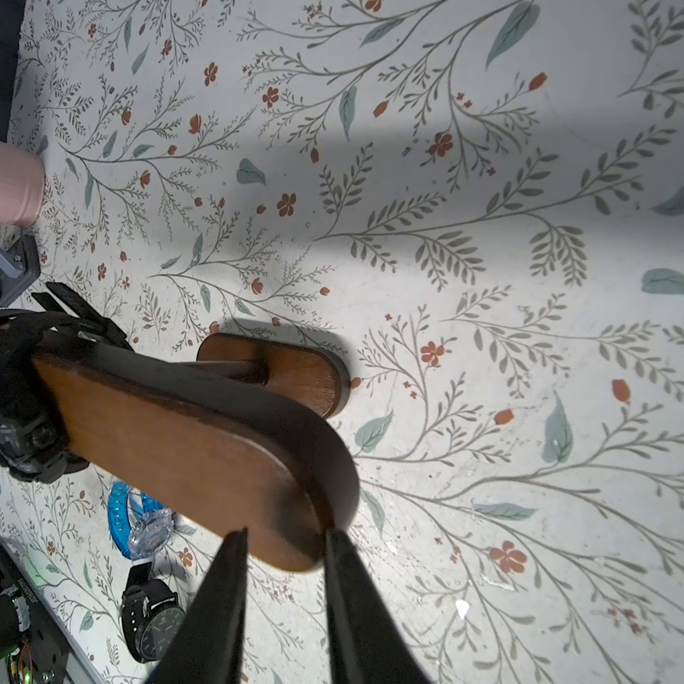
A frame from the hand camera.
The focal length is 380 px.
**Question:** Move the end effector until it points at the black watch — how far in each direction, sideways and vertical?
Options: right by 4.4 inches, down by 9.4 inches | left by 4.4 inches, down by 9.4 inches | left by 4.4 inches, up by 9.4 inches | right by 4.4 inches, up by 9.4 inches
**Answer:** left by 4.4 inches, down by 9.4 inches

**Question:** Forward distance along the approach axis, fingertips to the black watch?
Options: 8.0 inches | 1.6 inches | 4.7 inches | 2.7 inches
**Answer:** 4.7 inches

